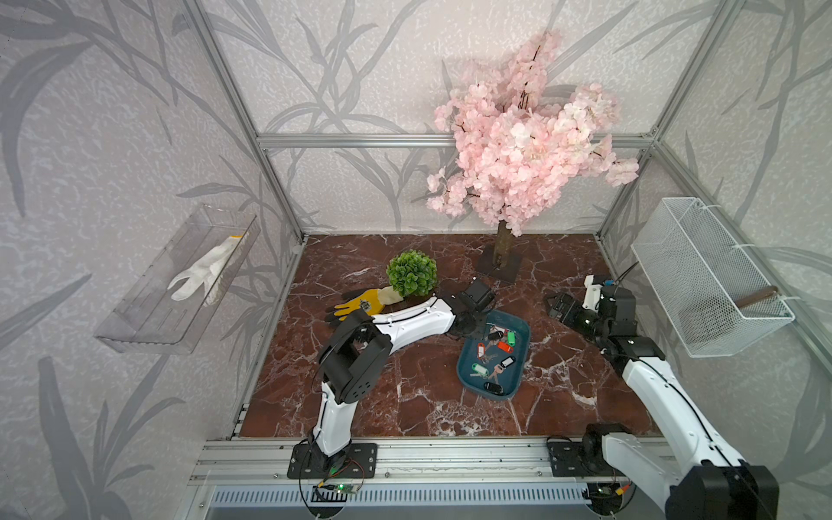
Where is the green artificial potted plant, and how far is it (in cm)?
(412, 272), 93.5 cm
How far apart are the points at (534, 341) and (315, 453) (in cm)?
63.3
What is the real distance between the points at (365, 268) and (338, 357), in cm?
63.5
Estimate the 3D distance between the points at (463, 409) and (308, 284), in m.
0.645
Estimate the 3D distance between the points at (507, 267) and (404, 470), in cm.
68.2
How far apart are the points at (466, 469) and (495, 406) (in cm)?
16.2
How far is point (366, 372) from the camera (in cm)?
48.6
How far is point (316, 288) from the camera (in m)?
1.076
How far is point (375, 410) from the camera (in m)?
0.827
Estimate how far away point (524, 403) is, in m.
0.840
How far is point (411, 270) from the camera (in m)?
0.937
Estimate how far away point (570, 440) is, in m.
0.748
